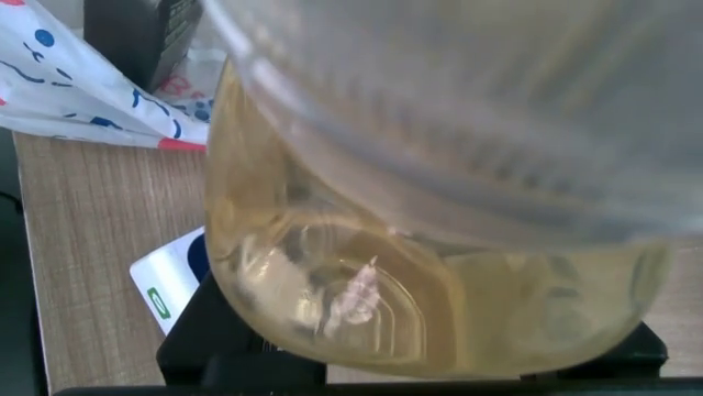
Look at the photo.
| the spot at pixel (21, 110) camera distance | 18.5cm |
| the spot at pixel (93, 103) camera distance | 19.2cm |
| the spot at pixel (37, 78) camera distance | 16.7cm |
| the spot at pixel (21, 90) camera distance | 17.7cm |
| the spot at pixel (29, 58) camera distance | 15.5cm |
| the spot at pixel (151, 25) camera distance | 17.7cm |
